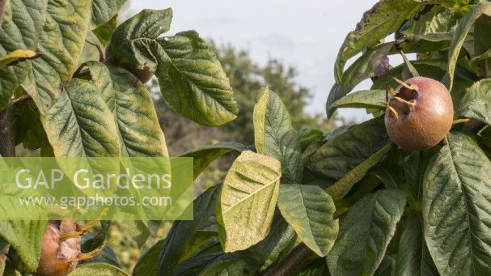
Checking: how far is the ripe brown medlar fruit at (419, 113) from my camera right now?
27 inches
Is the separation between the dark green glossy leaf at (469, 227) and the camera under 70 inches?
yes
Depth estimate for the green leaf at (58, 18), please.
26 inches
Can you tell how far pixel (74, 21) is from the camera?
26 inches
